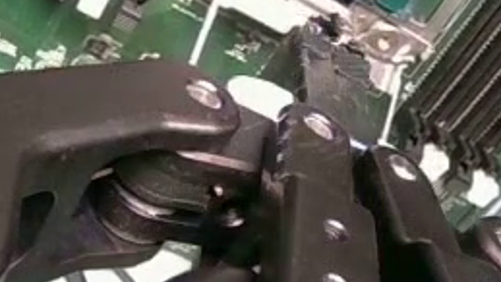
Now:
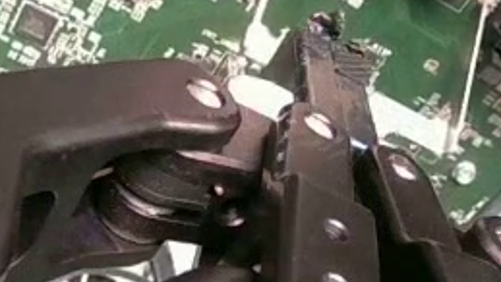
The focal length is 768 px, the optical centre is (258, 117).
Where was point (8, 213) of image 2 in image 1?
on the gripper
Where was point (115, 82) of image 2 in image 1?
on the gripper
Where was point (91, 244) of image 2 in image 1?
on the gripper
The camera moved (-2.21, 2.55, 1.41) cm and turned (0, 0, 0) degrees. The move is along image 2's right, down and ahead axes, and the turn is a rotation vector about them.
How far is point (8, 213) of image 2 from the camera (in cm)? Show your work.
Match in image 1: it moves with the camera, so can't triangulate
Estimated depth ≈ 7.5 cm
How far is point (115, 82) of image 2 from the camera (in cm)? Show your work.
Match in image 1: it moves with the camera, so can't triangulate
Estimated depth ≈ 10.6 cm
